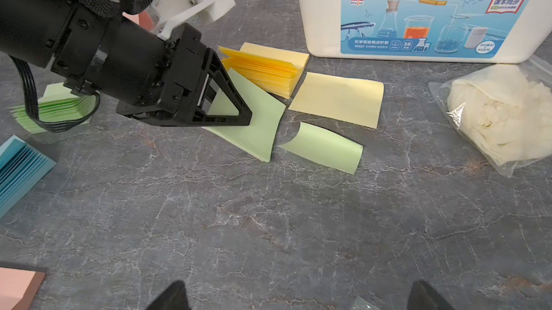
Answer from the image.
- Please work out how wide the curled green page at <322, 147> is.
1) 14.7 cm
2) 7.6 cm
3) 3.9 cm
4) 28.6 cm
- 3
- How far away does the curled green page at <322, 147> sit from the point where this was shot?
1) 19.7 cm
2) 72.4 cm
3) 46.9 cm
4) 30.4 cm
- 4
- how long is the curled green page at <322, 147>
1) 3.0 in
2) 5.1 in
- 1
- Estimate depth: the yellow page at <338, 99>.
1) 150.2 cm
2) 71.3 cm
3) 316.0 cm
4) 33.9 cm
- 4
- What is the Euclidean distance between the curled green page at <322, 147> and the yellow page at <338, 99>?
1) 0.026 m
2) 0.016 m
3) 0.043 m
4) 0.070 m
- 4
